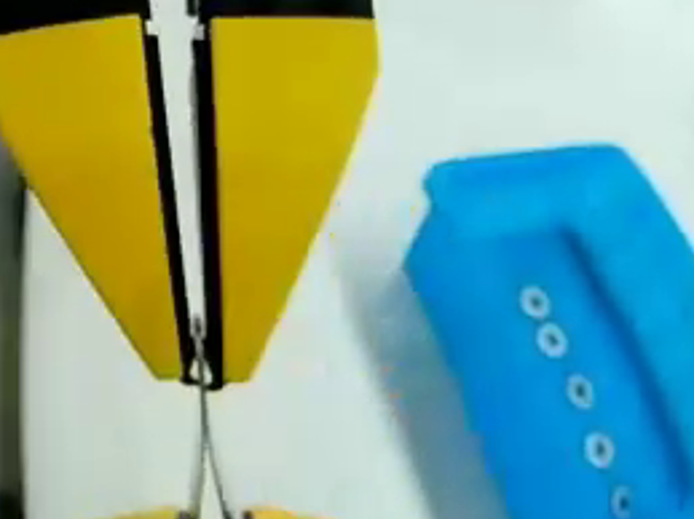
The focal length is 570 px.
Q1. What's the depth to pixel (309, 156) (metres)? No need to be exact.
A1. ~0.07 m

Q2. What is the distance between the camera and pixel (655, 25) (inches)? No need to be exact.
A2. ~21 in

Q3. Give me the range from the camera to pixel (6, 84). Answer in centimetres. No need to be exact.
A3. ~5 cm

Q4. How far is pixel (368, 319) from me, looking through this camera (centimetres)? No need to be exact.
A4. ~23 cm

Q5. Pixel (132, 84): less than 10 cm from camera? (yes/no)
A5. Yes

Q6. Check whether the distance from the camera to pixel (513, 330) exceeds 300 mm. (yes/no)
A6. No

